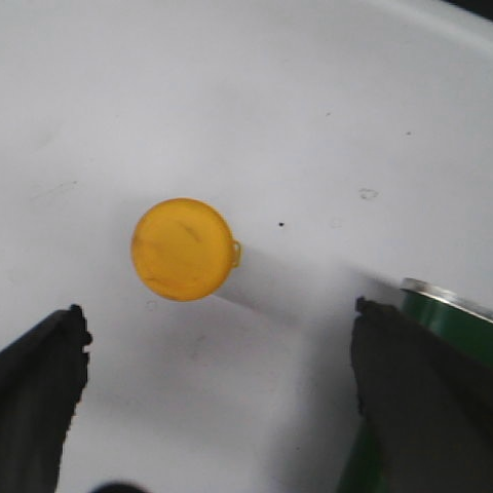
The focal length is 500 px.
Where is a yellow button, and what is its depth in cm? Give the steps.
Position in the image: (185, 251)
Edges: (146, 213), (219, 286)
Span in the image = √((219 - 146)² + (286 - 213)²) = 103 px
Actual span ≈ 3.8 cm
Distance from the camera = focal length · actual span / span in the image = 500 · 3.8 / 103 = 18.4 cm
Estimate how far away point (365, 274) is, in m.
0.262
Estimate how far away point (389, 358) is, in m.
0.101
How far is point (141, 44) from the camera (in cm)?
26.6
